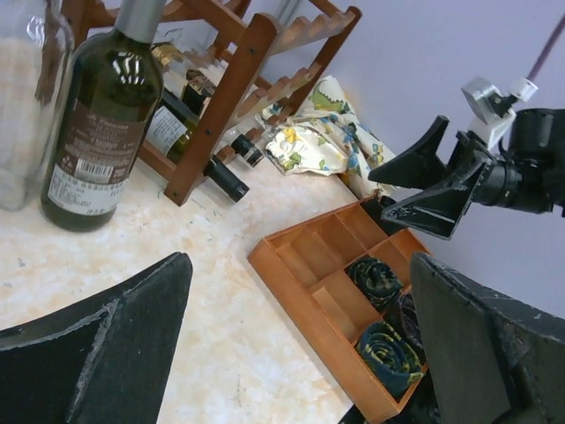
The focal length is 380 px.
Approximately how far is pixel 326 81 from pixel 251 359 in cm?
62.1

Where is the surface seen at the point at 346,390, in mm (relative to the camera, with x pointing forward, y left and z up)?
(460, -78, -218)

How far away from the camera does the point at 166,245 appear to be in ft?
1.538

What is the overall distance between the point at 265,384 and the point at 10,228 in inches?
12.01

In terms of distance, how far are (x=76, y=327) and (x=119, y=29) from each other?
0.284m

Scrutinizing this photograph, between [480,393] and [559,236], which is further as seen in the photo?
[559,236]

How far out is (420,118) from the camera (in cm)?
78.5

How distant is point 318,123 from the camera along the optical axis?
0.823 meters

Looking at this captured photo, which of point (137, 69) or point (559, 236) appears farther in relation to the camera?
point (559, 236)

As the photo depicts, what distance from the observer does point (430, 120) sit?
0.776m

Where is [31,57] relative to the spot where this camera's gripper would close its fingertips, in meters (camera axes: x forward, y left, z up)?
(0.146, 0.197, 0.137)

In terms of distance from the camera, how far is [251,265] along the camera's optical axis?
521 millimetres

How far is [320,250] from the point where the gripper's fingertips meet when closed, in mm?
429

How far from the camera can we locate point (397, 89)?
797mm

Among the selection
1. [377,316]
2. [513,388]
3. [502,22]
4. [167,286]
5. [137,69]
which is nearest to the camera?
[513,388]

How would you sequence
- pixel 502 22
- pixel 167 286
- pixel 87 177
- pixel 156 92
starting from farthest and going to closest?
pixel 502 22, pixel 87 177, pixel 156 92, pixel 167 286

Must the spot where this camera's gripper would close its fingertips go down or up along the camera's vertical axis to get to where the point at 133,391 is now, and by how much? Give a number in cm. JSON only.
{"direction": "down", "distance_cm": 2.7}

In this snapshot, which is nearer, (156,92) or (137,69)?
(137,69)

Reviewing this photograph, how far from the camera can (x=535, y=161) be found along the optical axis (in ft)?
1.410

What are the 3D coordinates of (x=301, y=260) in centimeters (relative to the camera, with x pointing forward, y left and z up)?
(57.6, -2.9, -7.3)

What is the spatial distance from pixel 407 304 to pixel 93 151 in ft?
1.425

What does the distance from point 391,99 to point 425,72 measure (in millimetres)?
84

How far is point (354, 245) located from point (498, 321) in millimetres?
541

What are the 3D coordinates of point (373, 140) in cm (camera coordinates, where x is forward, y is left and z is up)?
(77.5, -18.8, 14.5)

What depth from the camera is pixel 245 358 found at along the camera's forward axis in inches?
16.73

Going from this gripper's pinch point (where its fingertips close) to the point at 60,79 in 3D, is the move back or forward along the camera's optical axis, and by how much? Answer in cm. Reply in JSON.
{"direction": "forward", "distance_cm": 16.9}

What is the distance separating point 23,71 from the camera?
11.82 inches
